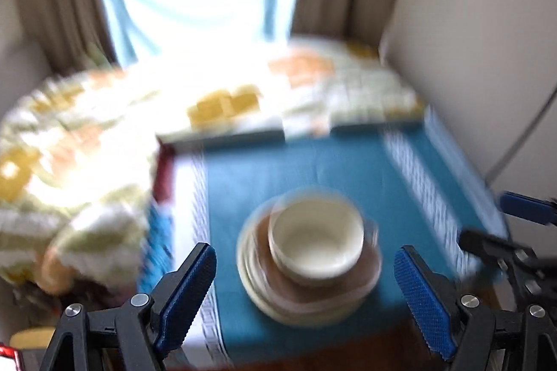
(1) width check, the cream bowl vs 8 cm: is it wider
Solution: Yes.
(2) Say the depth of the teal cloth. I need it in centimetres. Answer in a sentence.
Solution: The teal cloth sits about 51.6 cm away.
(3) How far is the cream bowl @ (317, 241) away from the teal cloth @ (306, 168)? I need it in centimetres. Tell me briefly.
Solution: Estimated: 20.2 cm.
